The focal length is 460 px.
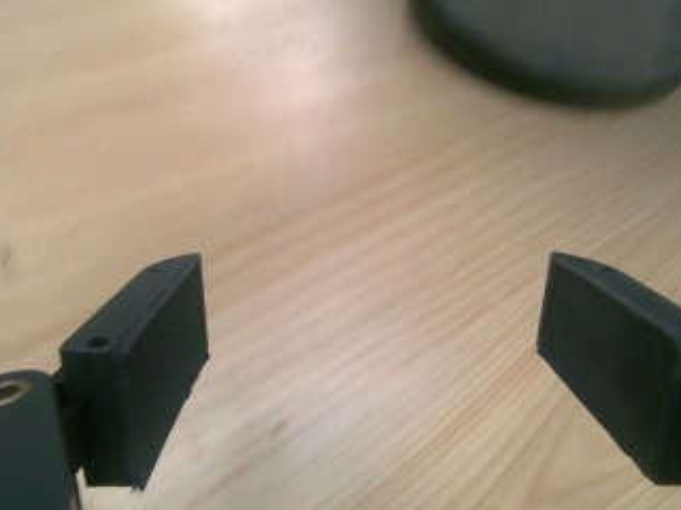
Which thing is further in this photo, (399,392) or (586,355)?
(399,392)

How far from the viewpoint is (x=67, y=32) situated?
25.0cm

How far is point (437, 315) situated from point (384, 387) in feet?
0.121

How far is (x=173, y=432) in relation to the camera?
0.143 metres

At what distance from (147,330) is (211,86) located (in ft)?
0.649

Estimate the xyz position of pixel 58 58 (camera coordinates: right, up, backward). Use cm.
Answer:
(-14.9, 10.4, -23.7)

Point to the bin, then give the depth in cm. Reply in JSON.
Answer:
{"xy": [582, 49], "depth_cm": 23.8}

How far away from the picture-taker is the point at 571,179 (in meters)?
0.232

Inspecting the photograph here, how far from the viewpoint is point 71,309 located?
162 millimetres

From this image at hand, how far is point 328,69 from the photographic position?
0.259 m

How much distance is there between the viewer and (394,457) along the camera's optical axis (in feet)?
0.487

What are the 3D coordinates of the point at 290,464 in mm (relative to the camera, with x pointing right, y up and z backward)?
(-16, -66, -143)

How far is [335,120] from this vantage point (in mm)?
236

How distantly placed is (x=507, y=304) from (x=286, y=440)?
10.1 cm

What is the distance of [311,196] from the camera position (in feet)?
0.674

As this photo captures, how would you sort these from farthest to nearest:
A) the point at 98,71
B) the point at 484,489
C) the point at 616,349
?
1. the point at 98,71
2. the point at 484,489
3. the point at 616,349

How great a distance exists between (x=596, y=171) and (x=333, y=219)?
14.2 centimetres

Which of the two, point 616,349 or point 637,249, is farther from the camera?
point 637,249
